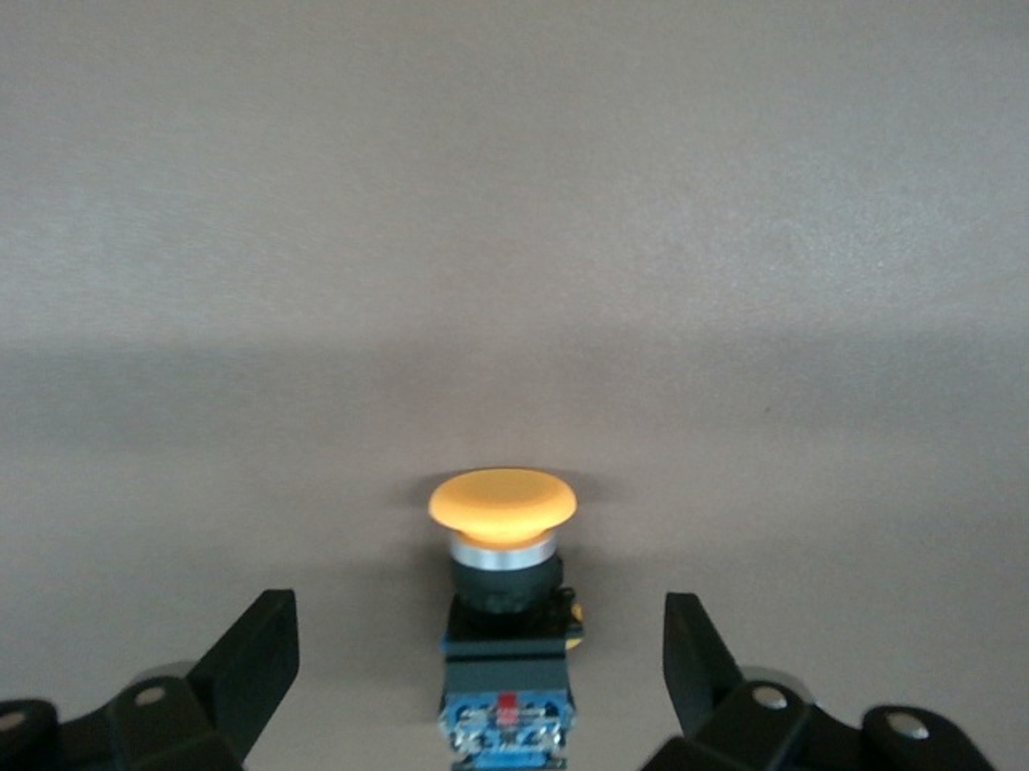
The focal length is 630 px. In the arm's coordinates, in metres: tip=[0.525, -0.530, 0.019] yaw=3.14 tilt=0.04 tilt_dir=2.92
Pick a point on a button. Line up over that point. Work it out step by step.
Button: at (502, 598)
Going straight down, the gripper lands at: (480, 627)
Offset right in the picture ≈ 0.006 m
Offset up in the picture ≈ 0.009 m
Picture right, in the arm's axes = (cos(yaw), sin(yaw)) = (cos(3.14), sin(3.14)) = (-1.000, 0.002)
Picture up, in the arm's axes = (-sin(yaw), cos(yaw)) = (-0.002, -1.000)
Move = offset right × picture right + offset up × picture up = 0.006 × (-1.000, 0.002) + 0.009 × (-0.002, -1.000) = (-0.006, -0.009) m
Target = tip + move = (0.525, -0.530) + (-0.006, -0.009) = (0.519, -0.539) m
Distance to move = √((-0.006)² + (-0.009)²) = 0.011 m
Lined up already (within 0.02 m)? 0.011 < 0.02, so yes
